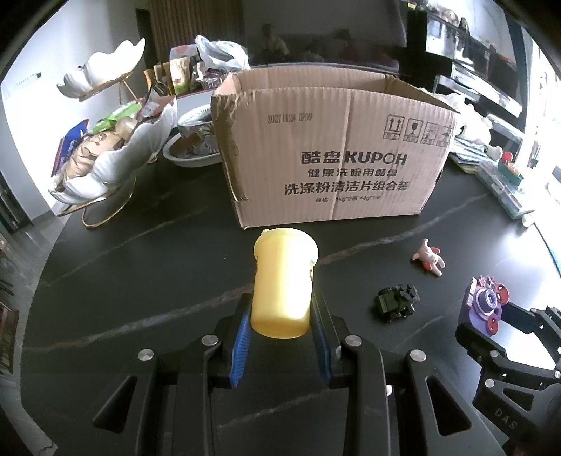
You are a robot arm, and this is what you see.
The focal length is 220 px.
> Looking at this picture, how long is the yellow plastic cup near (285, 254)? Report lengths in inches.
2.5
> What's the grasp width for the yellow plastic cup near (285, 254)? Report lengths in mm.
31
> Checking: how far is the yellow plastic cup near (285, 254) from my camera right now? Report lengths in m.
0.118
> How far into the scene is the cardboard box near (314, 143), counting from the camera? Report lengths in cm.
16.0
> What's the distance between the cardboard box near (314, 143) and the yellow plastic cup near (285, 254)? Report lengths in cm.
9.9
